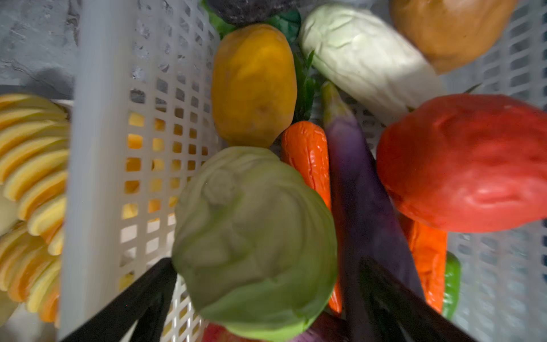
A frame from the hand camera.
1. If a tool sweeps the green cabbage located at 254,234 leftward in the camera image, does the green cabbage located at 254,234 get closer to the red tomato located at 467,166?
No.
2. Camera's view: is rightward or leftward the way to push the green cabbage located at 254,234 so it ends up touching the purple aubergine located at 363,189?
Rightward.
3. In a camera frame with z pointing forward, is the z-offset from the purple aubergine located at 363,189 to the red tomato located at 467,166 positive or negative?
Negative.
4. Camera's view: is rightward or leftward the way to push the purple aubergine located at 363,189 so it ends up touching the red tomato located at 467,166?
Rightward.
